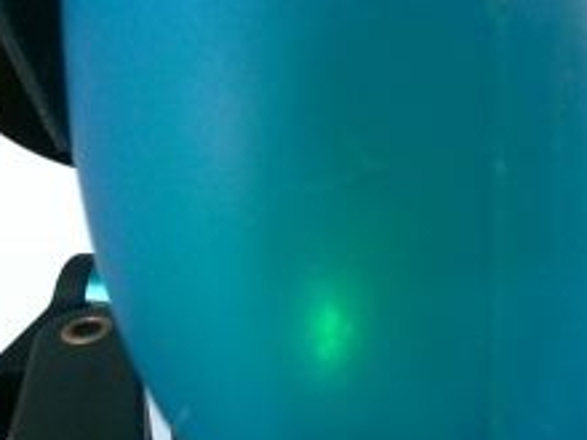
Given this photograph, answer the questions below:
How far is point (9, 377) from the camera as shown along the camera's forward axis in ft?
0.199

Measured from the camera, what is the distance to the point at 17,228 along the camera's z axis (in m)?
0.230

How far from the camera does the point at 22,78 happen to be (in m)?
0.055

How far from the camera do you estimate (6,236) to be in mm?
228
